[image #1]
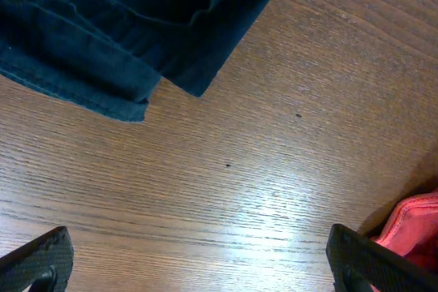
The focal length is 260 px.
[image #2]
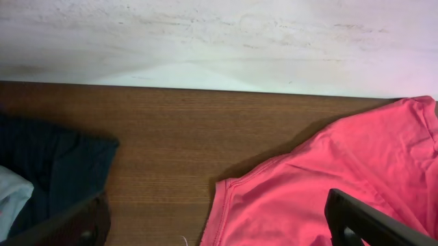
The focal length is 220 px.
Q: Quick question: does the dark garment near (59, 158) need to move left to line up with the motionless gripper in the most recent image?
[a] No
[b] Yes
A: a
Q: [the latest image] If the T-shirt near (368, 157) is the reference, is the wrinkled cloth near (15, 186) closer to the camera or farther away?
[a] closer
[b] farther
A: a
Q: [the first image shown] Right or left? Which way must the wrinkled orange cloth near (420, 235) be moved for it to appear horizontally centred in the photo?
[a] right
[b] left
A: b
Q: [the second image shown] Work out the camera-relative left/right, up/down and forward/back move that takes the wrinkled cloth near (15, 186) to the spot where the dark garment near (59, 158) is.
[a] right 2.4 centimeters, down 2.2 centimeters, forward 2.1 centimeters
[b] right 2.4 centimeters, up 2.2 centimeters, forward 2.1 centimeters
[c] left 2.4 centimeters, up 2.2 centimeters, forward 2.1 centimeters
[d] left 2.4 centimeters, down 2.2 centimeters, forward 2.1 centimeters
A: b
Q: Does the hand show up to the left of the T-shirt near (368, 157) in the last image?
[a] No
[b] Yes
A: b
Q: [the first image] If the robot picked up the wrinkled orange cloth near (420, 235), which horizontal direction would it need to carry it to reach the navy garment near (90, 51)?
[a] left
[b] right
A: a
